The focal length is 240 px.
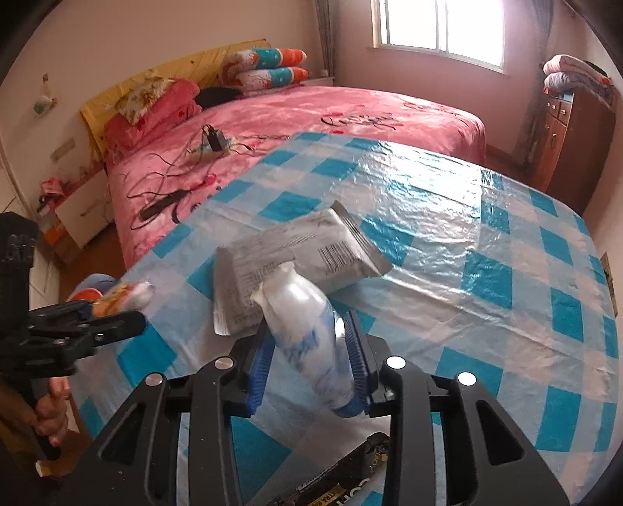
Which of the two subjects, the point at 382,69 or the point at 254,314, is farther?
the point at 382,69

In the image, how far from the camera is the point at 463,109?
164.8cm

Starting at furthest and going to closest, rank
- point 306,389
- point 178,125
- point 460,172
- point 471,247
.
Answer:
point 178,125 → point 460,172 → point 471,247 → point 306,389

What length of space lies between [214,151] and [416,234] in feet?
2.27

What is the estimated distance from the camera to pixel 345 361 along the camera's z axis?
94 mm

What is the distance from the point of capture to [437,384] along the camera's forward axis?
0.07 meters

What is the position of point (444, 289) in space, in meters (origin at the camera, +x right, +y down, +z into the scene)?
(0.109, 0.027, 0.179)

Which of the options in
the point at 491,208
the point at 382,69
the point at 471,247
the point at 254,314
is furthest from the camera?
the point at 382,69

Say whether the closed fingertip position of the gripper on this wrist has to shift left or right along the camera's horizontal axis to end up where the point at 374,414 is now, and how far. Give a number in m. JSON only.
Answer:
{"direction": "right", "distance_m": 0.019}

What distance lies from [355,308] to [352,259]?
0.04m

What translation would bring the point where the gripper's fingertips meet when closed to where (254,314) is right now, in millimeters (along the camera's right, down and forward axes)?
(-44, 4, 37)

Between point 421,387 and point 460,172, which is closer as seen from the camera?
point 421,387

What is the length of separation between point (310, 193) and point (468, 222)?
19.5 cm

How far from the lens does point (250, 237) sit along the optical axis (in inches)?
8.29

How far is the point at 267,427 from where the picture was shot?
0.402ft

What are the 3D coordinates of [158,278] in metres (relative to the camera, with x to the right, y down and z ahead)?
(-0.166, 0.022, 0.218)

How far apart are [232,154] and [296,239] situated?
616 millimetres

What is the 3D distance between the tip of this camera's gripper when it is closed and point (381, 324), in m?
0.06

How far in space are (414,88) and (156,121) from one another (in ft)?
7.63

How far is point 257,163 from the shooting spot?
37.3 centimetres

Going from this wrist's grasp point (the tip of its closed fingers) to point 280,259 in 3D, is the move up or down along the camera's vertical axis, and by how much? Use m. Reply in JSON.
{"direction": "up", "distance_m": 0.035}

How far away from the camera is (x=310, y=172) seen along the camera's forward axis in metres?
0.33

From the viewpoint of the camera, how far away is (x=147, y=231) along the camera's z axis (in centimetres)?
43.5

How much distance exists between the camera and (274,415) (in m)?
0.13

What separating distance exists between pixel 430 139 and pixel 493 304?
2.242ft

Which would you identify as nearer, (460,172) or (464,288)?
(464,288)

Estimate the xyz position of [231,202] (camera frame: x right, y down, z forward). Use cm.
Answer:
(-10.7, -7.1, 29.6)
